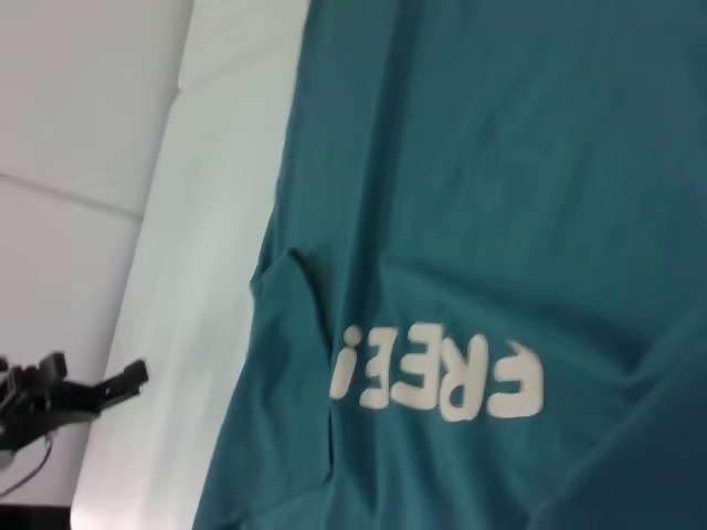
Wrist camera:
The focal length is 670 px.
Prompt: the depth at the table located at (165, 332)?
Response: About 0.772 m

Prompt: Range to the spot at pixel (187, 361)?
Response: About 0.704 m

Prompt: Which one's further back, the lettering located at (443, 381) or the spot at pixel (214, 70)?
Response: The spot at pixel (214, 70)

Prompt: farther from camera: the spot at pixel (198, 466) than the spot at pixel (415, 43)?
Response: Yes

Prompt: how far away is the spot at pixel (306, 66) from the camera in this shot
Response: About 0.637 m

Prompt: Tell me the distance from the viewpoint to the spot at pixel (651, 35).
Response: About 0.350 m

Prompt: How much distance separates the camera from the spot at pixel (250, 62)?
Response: About 0.760 m

